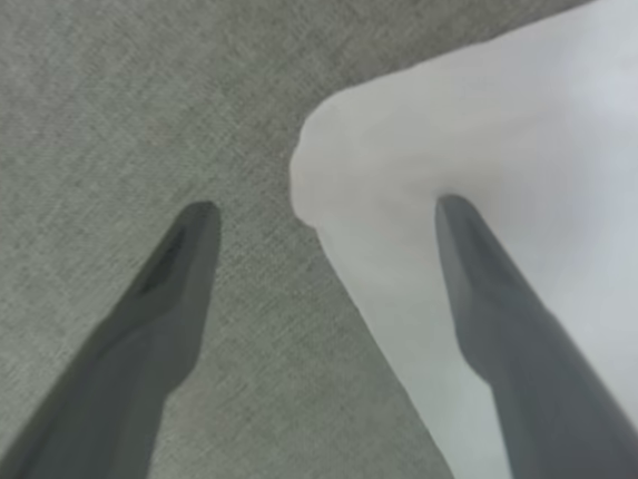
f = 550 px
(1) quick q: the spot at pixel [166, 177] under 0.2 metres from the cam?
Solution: yes
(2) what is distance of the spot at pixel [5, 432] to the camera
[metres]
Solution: The depth is 0.172 metres.
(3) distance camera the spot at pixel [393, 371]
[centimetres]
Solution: Maybe 14.1 centimetres.
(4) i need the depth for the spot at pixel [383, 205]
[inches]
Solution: It's 5.0 inches away.
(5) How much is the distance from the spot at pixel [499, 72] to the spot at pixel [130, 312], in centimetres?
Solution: About 8.5 centimetres, straight-line.
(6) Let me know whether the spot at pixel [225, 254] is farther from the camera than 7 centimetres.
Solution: yes
